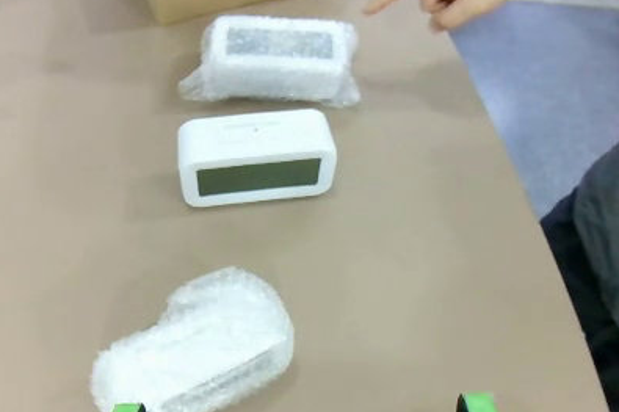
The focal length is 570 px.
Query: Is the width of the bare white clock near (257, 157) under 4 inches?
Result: Yes
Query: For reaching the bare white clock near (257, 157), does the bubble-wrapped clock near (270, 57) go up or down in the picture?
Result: Down
